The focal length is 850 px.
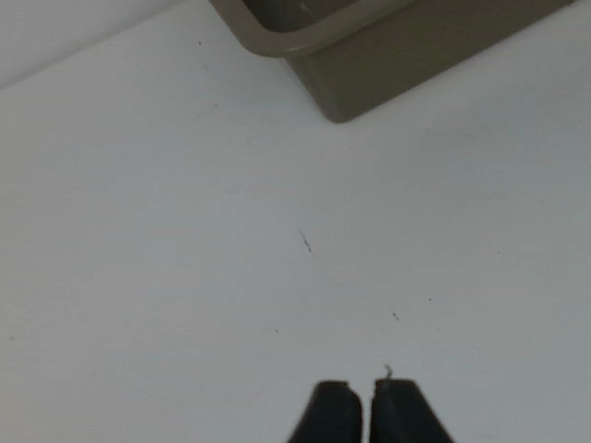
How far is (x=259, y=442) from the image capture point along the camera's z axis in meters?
0.392

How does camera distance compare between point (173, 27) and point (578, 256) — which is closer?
point (578, 256)

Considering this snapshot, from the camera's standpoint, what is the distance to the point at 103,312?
1.527 feet

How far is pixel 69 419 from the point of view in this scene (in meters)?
0.428

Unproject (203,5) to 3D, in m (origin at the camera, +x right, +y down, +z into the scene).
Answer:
(-0.066, -0.156, 0.619)

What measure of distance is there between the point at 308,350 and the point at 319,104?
15.1 centimetres

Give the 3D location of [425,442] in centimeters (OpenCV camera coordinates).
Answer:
(1.5, 2.5, 9.5)

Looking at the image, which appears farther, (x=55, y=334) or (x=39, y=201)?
(x=39, y=201)

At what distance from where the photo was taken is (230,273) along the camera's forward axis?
459 millimetres

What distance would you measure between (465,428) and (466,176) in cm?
14.6

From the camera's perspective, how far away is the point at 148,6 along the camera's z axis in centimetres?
62.3

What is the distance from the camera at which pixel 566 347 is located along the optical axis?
1.244 ft

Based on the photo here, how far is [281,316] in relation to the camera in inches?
17.01

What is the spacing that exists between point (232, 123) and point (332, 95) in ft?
0.276

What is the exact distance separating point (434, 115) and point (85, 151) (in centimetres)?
22.3

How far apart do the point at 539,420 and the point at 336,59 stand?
20.8 centimetres

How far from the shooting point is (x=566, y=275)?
0.402 m

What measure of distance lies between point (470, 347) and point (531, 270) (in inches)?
2.00

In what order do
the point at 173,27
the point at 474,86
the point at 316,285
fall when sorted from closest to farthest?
the point at 316,285 < the point at 474,86 < the point at 173,27

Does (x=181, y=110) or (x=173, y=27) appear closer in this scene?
(x=181, y=110)

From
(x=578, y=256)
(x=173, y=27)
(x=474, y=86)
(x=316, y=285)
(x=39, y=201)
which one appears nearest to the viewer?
(x=578, y=256)

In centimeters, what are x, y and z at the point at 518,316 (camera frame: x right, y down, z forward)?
(10.5, 4.5, 39.5)

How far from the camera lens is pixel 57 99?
0.593m
